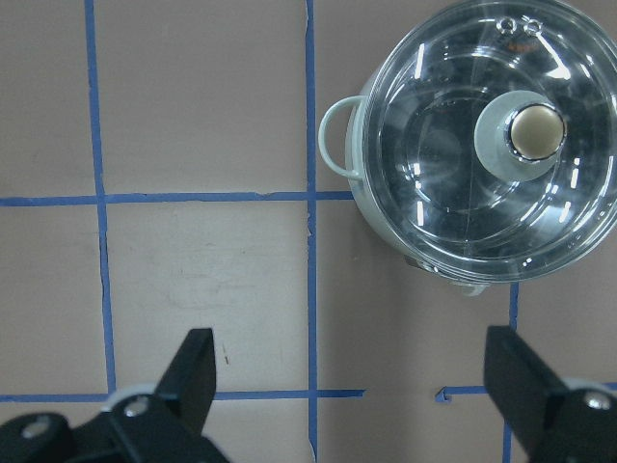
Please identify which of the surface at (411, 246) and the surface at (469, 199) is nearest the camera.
The surface at (411, 246).

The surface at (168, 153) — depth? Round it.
51 centimetres.

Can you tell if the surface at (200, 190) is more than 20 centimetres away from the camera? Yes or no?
Yes.

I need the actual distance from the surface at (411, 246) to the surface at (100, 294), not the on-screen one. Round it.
36 centimetres.

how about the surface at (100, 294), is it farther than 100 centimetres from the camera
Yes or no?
No.

